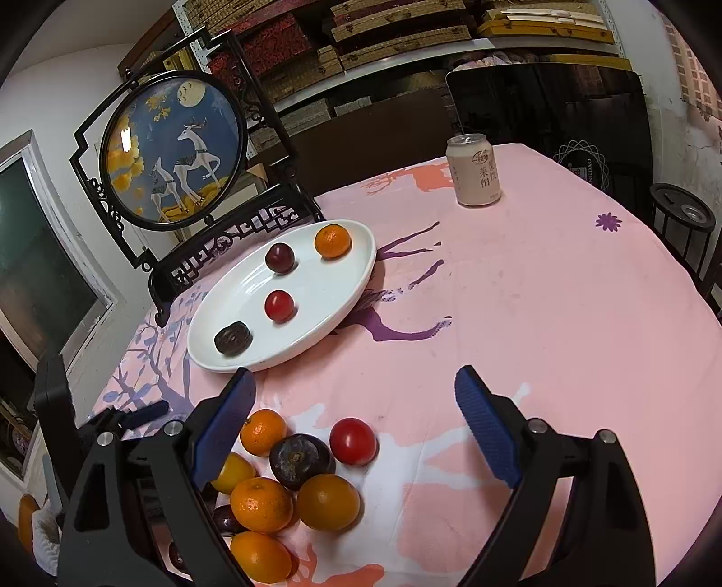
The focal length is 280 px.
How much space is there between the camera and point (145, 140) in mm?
333

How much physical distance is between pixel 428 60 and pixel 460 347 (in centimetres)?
120.4

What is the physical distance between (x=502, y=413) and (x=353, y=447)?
10.1cm

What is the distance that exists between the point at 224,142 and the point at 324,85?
753 mm

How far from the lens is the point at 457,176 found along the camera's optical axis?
1.048 ft

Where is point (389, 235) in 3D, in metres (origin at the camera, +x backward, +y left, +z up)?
(-0.354, -0.042, 0.076)

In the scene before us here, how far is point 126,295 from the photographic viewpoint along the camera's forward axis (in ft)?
3.402

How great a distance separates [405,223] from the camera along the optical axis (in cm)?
36.4

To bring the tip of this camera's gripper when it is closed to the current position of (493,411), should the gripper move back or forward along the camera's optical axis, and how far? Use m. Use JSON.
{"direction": "back", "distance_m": 0.051}

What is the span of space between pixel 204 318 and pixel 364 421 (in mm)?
266

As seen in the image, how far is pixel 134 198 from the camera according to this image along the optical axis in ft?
1.233

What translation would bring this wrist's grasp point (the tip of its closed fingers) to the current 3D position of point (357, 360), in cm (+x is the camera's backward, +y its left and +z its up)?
(-9.6, 0.1, -1.8)

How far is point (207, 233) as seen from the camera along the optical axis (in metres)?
0.467

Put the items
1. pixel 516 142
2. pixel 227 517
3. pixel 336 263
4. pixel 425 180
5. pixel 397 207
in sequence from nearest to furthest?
1. pixel 227 517
2. pixel 336 263
3. pixel 397 207
4. pixel 425 180
5. pixel 516 142

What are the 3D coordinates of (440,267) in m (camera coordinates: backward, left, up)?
(-0.268, -0.083, 0.027)

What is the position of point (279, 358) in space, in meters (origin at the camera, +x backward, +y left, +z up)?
(-0.218, 0.064, -0.052)

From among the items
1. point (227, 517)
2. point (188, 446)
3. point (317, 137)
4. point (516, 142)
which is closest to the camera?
point (188, 446)

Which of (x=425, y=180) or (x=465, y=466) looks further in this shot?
(x=425, y=180)

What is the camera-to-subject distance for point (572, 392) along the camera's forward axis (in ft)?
0.420

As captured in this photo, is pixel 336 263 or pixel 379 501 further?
pixel 336 263

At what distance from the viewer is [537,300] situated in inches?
7.49

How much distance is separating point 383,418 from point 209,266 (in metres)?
0.499

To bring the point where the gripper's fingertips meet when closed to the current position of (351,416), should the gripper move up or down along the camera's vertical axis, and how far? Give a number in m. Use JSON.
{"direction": "down", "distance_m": 0.051}

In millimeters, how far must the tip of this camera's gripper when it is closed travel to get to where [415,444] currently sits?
72

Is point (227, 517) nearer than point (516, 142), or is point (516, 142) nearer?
point (227, 517)

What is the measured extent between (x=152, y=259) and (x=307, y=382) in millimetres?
466

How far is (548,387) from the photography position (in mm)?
140
